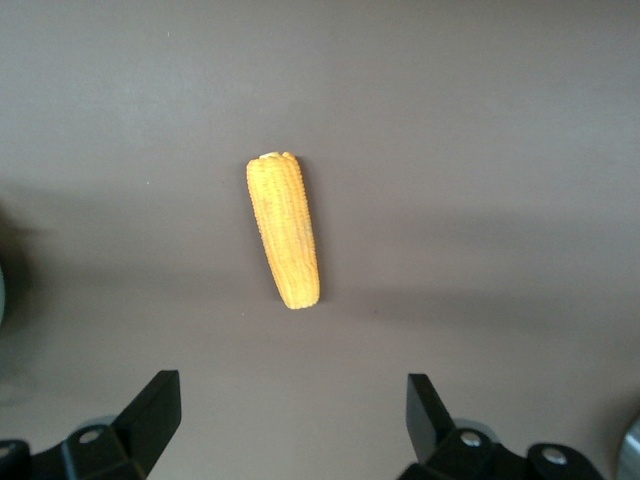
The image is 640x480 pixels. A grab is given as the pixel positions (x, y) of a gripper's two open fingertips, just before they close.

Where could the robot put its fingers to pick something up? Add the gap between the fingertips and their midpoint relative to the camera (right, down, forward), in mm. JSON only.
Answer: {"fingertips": [[256, 236], [322, 223]], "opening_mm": 70, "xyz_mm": [-34, -11, 394]}

